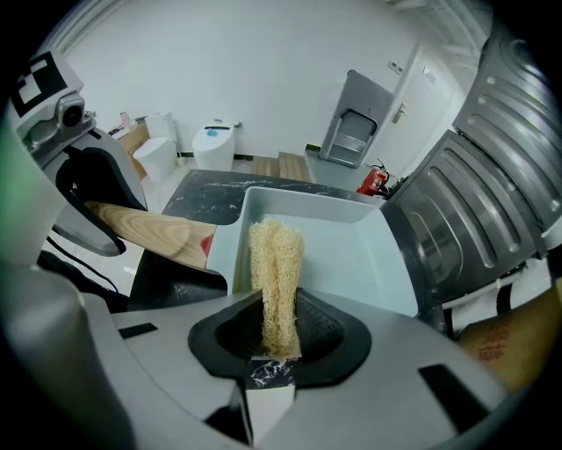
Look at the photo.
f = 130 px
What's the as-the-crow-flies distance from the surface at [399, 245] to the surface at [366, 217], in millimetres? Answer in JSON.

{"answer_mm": 110}

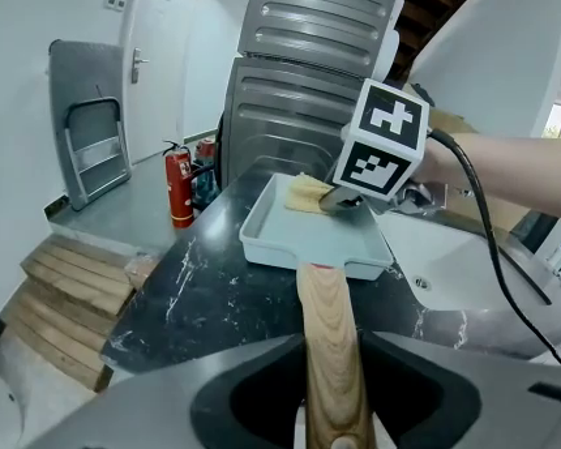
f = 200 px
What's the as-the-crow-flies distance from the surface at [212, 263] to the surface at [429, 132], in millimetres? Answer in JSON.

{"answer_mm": 242}

